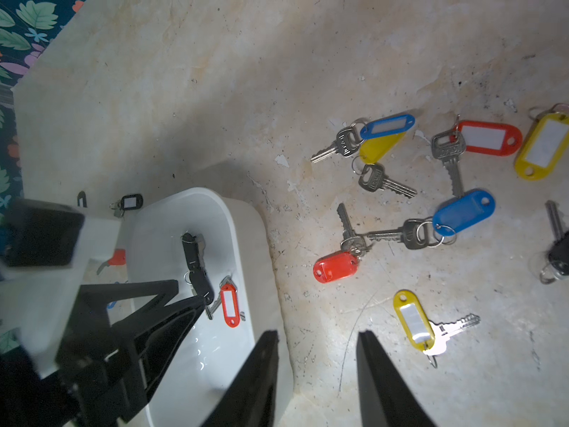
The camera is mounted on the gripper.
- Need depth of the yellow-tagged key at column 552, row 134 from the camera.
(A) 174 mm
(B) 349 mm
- (A) 174 mm
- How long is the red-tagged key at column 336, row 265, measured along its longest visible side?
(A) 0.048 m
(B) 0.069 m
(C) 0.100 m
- (A) 0.048 m
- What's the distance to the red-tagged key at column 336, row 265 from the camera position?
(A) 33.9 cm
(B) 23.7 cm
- (B) 23.7 cm
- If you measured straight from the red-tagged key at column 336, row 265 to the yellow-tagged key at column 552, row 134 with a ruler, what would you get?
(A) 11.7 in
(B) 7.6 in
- (B) 7.6 in
